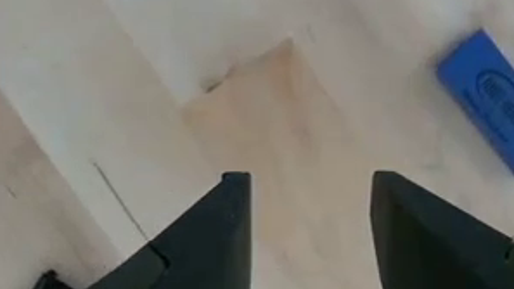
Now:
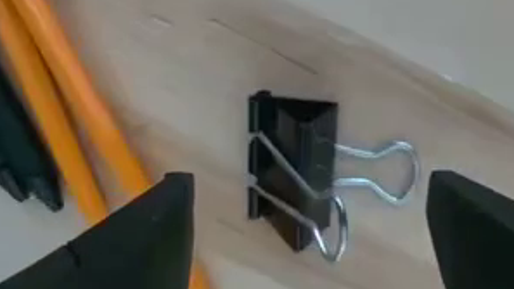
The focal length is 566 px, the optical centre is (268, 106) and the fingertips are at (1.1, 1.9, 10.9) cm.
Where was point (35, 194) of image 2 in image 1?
out of view
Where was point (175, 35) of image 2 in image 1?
[14, 206]
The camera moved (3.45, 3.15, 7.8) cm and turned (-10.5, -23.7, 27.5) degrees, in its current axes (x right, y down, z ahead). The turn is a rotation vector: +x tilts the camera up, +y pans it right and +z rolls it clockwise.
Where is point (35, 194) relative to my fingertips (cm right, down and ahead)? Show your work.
In image 1: out of view, so can't triangulate
Depth ≈ 15.7 cm
Right of the camera = (x − centre x) × depth / focal length = (35 − 268) × 15.7 / 566 = -6.5 cm
Down from the camera = (y − centre y) × depth / focal length = (194 − 106) × 15.7 / 566 = 2.4 cm
Offset = (right, down, depth) − fingertips = (-6.5, 2.4, 15.7) − (1.1, 1.9, 10.9) = (-7.6, 0.5, 4.8) cm
Between the fingers? no
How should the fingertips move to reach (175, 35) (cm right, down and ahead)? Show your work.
In image 1: (14, 206)
Lens distortion: small
Without the rotation = (14, 206) rotated by (10.5, 23.7, -27.5) degrees = (301, 143)
Shift in x = 301 − 175 = 126 px
Pixels from centre = 301 − 268 = 33 px
Depth = (focal length × move right − pixels from centre × move ahead) / shift = (566 × 3.45 − 33 × 7.8) / 126 = (1952.7 − 257.4) / 126 = 1695.3 / 126 = 13.5 cm
Right of the camera = (x − centre x) × depth / focal length = (175 − 268) × 13.5 / 566 = -2.2 cm
Down from the camera = (y − centre y) × depth / focal length = (35 − 106) × 13.5 / 566 = -1.7 cm
Offset = (right, down, depth) − fingertips = (-2.2, -1.7, 13.5) − (1.1, 1.9, 10.9) = (-3.3, -3.6, 2.6) cm
Between the fingers? no
